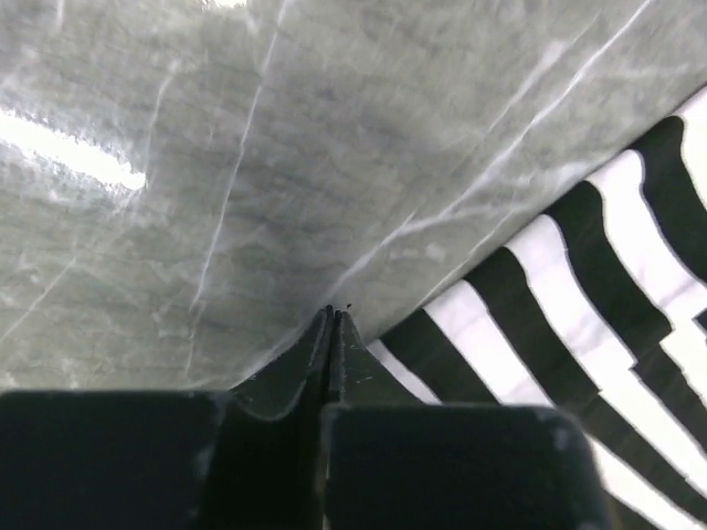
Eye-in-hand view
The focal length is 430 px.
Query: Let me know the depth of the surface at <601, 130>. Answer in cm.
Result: 15.3 cm
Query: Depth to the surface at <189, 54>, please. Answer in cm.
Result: 10.8 cm
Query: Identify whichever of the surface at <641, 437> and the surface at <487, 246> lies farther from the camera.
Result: The surface at <641, 437>
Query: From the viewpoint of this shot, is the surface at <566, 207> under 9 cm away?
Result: No
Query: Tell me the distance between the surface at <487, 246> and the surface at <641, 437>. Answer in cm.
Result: 16.8 cm
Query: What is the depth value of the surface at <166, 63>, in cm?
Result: 10.7 cm
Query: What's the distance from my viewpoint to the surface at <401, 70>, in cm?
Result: 12.4 cm
